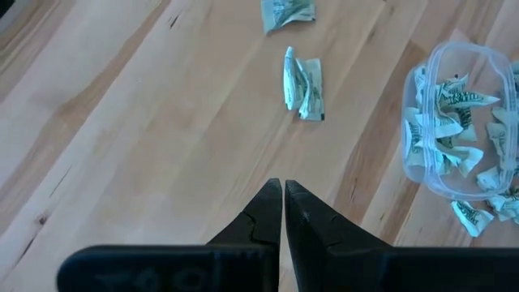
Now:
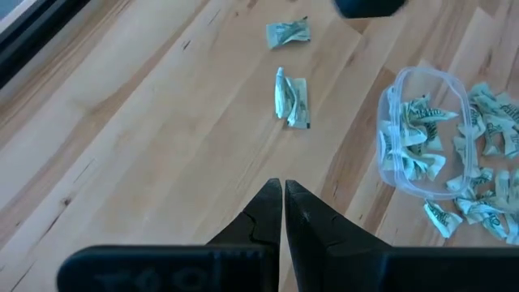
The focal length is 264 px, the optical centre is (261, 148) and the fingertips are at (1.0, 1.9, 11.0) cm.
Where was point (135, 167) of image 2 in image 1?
[122, 173]
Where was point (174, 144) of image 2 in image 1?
[166, 143]
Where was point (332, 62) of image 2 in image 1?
[350, 39]
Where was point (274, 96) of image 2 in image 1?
[282, 83]
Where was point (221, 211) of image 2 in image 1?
[229, 213]
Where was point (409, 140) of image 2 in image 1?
[440, 131]
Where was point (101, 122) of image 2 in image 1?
[76, 121]
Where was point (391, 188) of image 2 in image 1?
[415, 185]
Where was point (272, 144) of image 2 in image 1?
[281, 140]
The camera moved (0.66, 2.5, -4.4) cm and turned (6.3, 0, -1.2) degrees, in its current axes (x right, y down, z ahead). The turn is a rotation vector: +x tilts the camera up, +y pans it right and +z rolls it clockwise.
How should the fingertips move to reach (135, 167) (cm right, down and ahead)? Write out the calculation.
Same point in image 1: (122, 173)
Lens distortion: small
With the camera's turn undone = (122, 173) rotated by (-6.3, 0, 1.2) degrees = (119, 200)
Parallax in y = 200 − 167 = 33 px
Pixels from centre = 200 − 148 = 52 px
Depth = (focal length × move down − pixels from centre × move ahead) ÷ parallax = (264 × 2.5 − 52 × (-4.4)) ÷ 33 = (660 − (-228.8)) ÷ 33 = 888.8 ÷ 33 = 26.9 cm
Right of the camera = (x − centre x) × depth ÷ focal length = (135 − 261) × 26.9 ÷ 264 = -12.8 cm
Down from the camera = (y − centre y) × depth ÷ focal length = (167 − 148) × 26.9 ÷ 264 = 1.9 cm
From the fingertips = (right, down, depth) − fingertips = (-12.8, 1.9, 26.9) − (1.0, 1.9, 11.0) = (-13.8, 0.0, 15.9) cm
Between the fingers? no
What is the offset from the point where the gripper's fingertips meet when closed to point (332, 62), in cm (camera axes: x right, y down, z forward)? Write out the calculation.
Same point in image 1: (350, 39)
Lens distortion: small
With the camera's turn undone = (350, 39) rotated by (-6.3, 0, 1.2) degrees = (349, 73)
Parallax in x = 349 − 332 = 17 px
Pixels from centre = 349 − 261 = 88 px
Depth = (focal length × move right − pixels from centre × move ahead) ÷ parallax = (264 × 0.66 − 88 × (-4.4)) ÷ 17 = (174.24 − (-387.2)) ÷ 17 = 561.44 ÷ 17 = 33.0 cm
Right of the camera = (x − centre x) × depth ÷ focal length = (332 − 261) × 33.0 ÷ 264 = 8.9 cm
Down from the camera = (y − centre y) × depth ÷ focal length = (62 − 148) × 33.0 ÷ 264 = -10.8 cm
From the fingertips = (right, down, depth) − fingertips = (8.9, -10.8, 33.0) − (1.0, 1.9, 11.0) = (7.9, -12.7, 22.0) cm
Between the fingers? no
